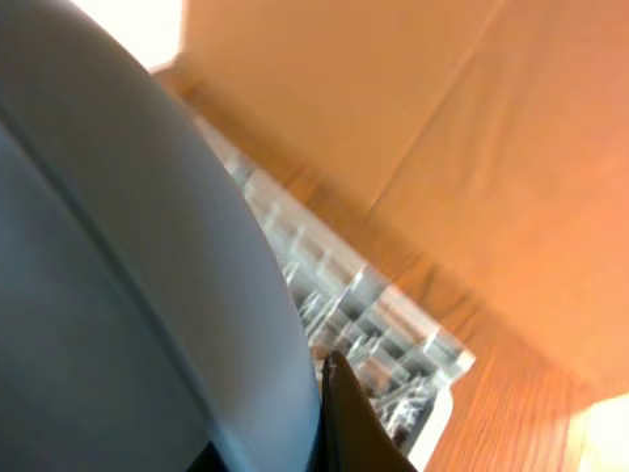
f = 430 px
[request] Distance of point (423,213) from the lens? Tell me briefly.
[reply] Point (423,213) sits 58.5 cm from the camera.
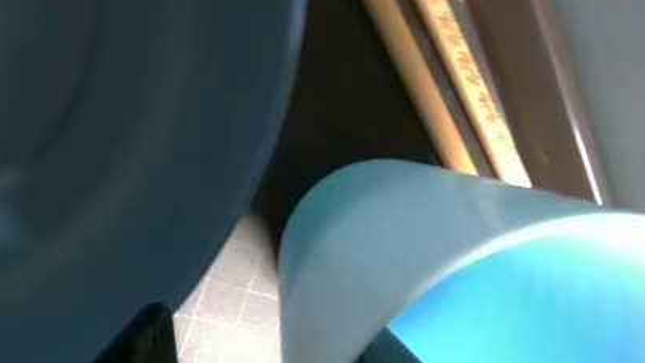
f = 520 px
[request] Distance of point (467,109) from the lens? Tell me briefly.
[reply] Point (467,109) sits 15.5 cm from the camera.
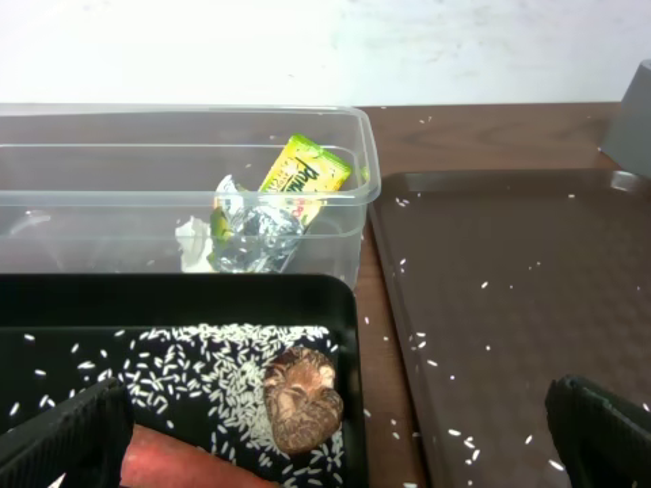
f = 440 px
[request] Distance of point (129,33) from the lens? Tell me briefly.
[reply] Point (129,33) sits 52.2 cm from the camera.
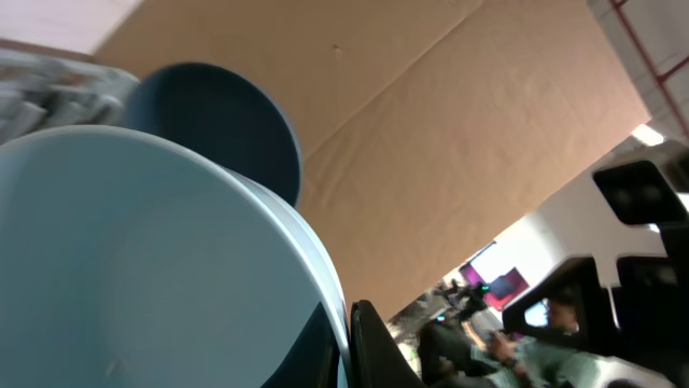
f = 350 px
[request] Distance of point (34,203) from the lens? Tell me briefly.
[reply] Point (34,203) sits 10.9 cm from the camera.
